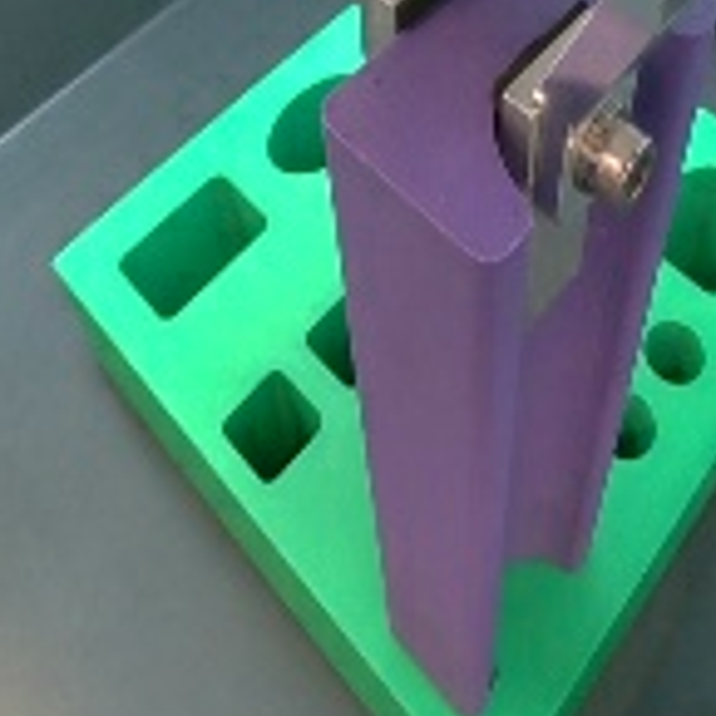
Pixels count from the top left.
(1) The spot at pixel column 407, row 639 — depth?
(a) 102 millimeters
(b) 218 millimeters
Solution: b
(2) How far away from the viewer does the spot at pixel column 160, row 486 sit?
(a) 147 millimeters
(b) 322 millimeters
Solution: b
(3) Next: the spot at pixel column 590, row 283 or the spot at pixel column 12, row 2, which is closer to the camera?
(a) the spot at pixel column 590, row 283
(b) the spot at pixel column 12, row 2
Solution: a
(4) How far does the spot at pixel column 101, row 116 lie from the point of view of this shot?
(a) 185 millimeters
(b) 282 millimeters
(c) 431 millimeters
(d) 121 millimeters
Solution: c
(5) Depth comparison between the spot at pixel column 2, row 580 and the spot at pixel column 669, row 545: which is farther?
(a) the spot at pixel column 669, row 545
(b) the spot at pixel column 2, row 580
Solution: b
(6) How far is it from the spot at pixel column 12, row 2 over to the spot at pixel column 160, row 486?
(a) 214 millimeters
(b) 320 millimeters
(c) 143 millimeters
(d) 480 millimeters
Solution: a
